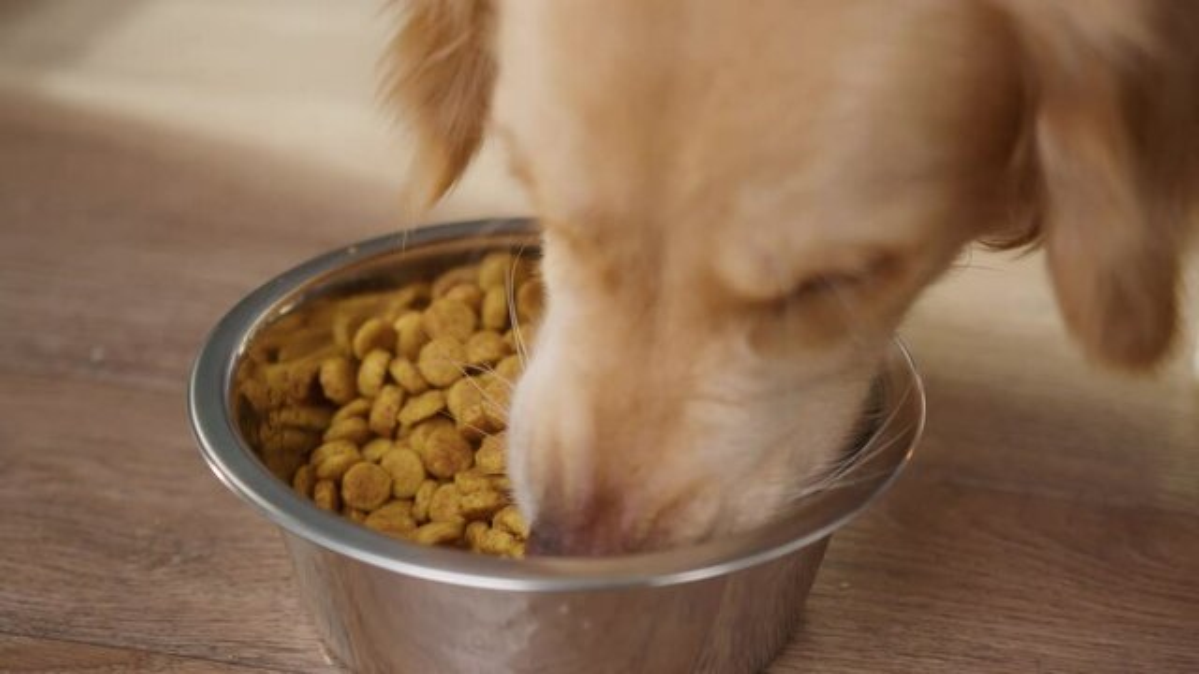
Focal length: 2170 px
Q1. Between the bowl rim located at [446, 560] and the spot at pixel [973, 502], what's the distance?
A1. They're about 9.7 in apart.

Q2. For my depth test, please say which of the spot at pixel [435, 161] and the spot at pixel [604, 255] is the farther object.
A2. The spot at pixel [435, 161] is more distant.

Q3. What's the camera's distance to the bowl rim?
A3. Roughly 24.8 in.

